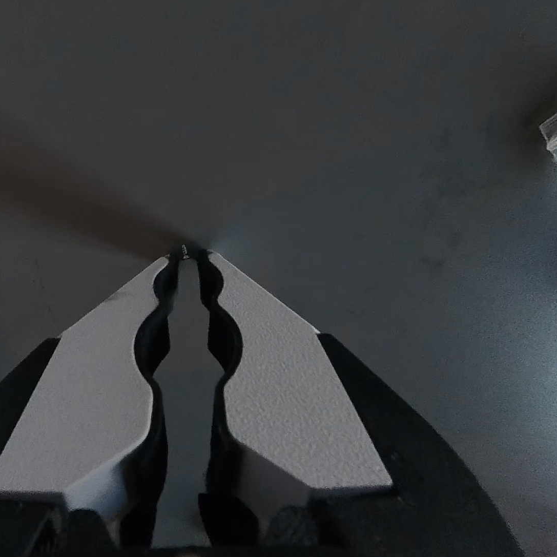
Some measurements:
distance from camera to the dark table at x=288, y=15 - 129 mm
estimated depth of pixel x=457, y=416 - 202 mm
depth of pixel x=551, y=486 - 228 mm
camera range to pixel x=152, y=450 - 71 mm
